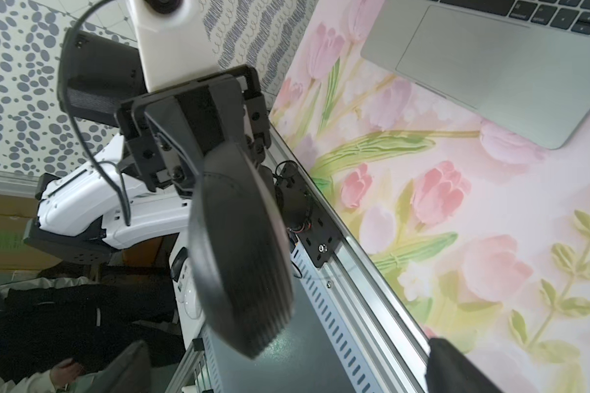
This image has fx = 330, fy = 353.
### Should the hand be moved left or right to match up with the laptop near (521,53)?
Right

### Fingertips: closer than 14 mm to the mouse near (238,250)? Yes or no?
No

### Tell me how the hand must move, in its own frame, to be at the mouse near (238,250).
Left 16 mm; up 22 mm; forward 18 mm

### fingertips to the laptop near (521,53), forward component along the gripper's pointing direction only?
About 285 mm

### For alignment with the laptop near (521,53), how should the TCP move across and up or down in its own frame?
Right 235 mm; up 40 mm

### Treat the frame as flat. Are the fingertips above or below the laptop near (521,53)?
Below

